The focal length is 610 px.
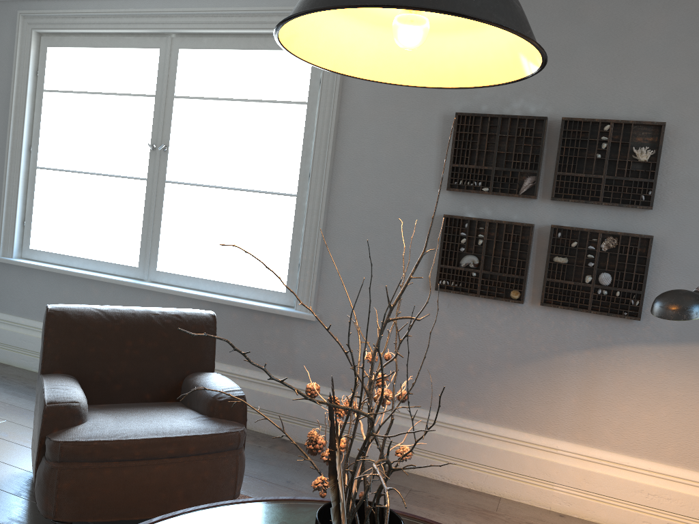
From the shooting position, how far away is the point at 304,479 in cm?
310

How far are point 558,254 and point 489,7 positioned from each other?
2294mm

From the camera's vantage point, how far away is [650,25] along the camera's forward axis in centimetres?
294

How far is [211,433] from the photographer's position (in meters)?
2.41

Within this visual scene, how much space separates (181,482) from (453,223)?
183 centimetres

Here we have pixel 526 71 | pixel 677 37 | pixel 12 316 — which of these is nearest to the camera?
pixel 526 71

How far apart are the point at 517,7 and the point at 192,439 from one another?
1.97 m

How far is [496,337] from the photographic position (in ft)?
10.6

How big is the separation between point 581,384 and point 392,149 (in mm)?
1604

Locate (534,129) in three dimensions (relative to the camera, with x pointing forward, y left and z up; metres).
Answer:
(3.07, -0.94, 0.65)

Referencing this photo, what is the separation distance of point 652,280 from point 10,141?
14.2 ft

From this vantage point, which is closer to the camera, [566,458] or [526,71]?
[526,71]

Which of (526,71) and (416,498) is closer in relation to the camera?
(526,71)

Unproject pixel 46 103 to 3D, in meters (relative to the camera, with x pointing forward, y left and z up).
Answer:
(4.54, 2.27, 1.16)

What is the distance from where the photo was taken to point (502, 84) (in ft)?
4.14

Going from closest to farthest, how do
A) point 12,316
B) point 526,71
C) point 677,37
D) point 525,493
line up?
1. point 526,71
2. point 677,37
3. point 525,493
4. point 12,316

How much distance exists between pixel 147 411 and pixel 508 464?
72.4 inches

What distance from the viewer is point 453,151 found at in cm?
322

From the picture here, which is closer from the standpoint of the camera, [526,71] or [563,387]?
[526,71]

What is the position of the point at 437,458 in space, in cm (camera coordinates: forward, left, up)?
(330, -48, -109)

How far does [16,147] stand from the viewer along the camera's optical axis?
4409 millimetres

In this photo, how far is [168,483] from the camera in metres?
2.28

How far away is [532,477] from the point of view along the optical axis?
10.2 feet
